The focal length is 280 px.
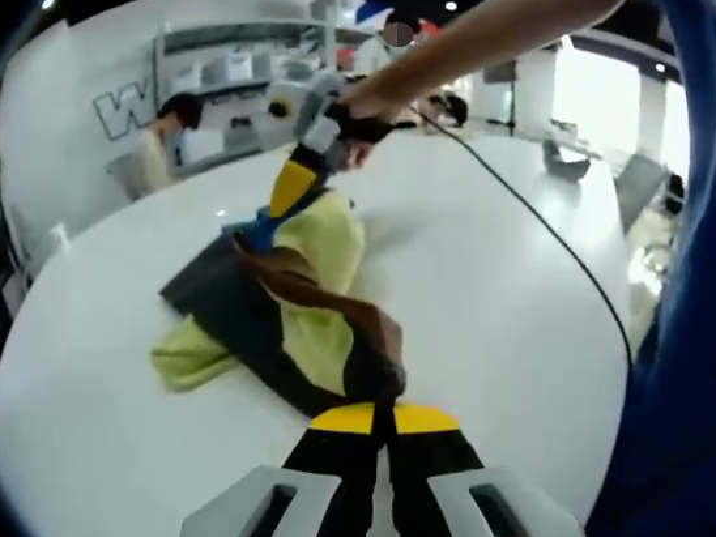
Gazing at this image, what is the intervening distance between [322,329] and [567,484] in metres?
0.162

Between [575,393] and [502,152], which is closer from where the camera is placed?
[575,393]

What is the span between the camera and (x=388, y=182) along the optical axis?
51.7cm

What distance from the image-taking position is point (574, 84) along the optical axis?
120.02 inches

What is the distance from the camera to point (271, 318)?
185 mm

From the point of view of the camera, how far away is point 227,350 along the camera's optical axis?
17.9cm

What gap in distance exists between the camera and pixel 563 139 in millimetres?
2451

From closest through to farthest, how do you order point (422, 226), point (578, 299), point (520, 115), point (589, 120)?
point (578, 299)
point (422, 226)
point (589, 120)
point (520, 115)

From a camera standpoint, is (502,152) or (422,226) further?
(502,152)

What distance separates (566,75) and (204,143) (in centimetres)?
577.4

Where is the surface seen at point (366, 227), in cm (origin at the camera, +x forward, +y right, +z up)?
(34.7, 1.0, 5.1)

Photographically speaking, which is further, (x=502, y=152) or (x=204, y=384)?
(x=502, y=152)

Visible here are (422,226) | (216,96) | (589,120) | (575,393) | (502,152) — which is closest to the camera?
(575,393)

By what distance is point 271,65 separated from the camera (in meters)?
1.753

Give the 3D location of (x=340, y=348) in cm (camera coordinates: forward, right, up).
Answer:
(12.4, -0.8, -3.6)

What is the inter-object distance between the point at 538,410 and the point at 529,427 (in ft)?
0.047

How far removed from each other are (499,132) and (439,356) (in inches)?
86.47

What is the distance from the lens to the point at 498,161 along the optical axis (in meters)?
0.728

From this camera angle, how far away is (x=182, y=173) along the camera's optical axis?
174.4cm

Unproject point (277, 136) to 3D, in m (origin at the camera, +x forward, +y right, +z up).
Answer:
(1.645, -0.543, 0.870)

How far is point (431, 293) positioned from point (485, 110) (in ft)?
18.414

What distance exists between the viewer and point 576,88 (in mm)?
3048

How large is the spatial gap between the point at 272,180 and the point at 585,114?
18.288 ft
